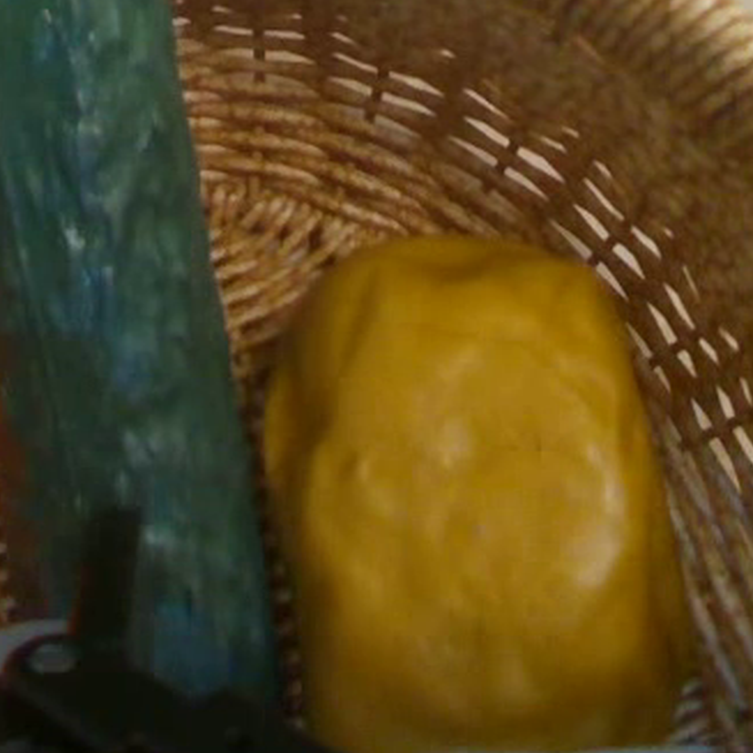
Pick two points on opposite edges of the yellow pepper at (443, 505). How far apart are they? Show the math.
Actual size ≈ 5.5 cm
Opposite edges: (276, 535), (662, 468)
Size in the image = √((662 - 276)² + (535 - 468)²) = 392 px
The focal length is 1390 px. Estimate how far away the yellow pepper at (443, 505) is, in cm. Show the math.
Depth = focal length × actual size / size in the image = 1390 × 5.5 / 392 = 19.5 cm
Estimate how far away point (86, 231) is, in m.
0.185
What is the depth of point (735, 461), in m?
0.220
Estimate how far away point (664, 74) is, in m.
0.192
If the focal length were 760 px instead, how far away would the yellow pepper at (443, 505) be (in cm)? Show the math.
Depth = focal length × actual size / size in the image = 760 × 5.5 / 392 = 10.7 cm
